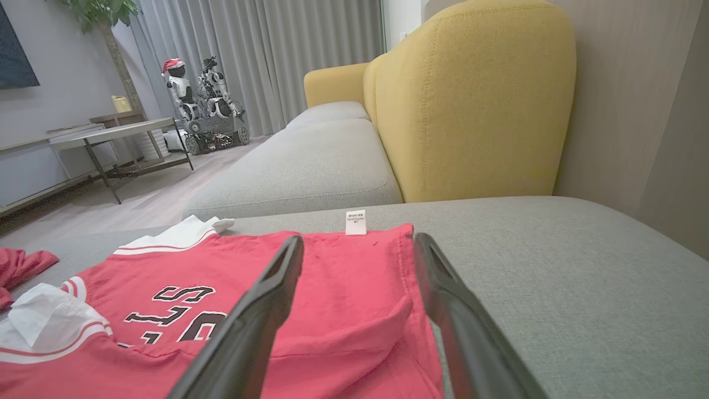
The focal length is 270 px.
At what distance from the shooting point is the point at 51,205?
6.624ft

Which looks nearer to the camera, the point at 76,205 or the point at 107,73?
the point at 76,205

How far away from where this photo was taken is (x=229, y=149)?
10.116 ft

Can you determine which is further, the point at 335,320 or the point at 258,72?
the point at 258,72

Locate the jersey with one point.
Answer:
[232, 299]

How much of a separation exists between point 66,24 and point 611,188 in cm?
402.4

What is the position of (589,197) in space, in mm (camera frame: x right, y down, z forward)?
(446, -47, 509)

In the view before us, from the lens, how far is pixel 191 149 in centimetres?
306.5

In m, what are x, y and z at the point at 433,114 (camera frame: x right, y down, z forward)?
(0.147, -0.201, 0.511)

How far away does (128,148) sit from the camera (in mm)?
2873

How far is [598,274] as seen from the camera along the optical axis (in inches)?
10.19

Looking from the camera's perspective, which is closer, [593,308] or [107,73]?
[593,308]

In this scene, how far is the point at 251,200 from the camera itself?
657 millimetres

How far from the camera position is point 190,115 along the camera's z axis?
127.08 inches

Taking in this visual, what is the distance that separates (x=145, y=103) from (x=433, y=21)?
153.64 inches

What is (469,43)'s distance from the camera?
45.5 centimetres

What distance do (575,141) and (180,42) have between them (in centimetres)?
417.3

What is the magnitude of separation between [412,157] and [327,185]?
0.210m
